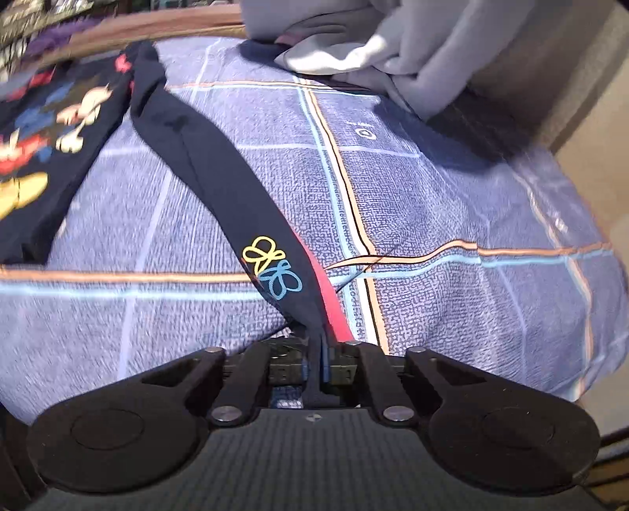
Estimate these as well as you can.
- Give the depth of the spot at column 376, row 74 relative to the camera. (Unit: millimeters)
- 377 mm
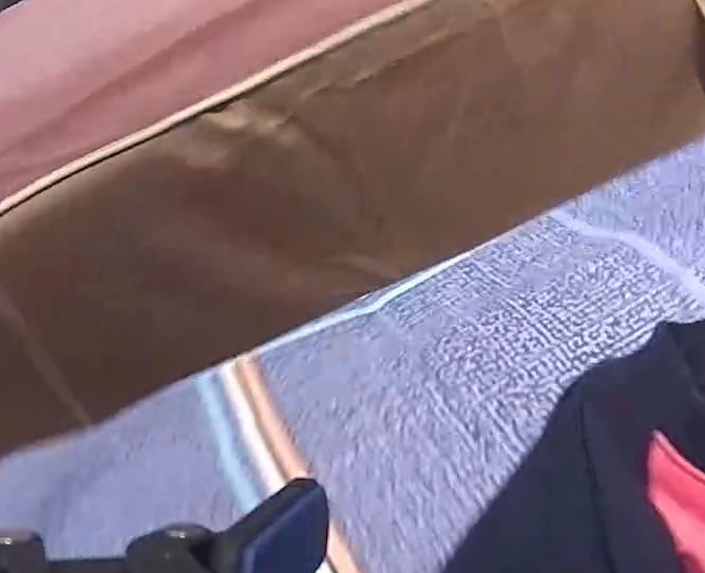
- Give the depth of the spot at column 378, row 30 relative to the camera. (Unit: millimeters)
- 633 mm
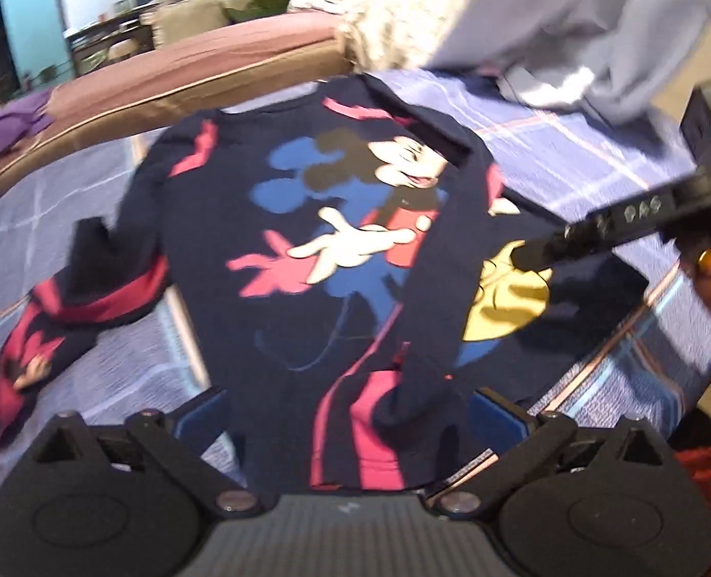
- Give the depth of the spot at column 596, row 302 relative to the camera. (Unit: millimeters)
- 284 mm
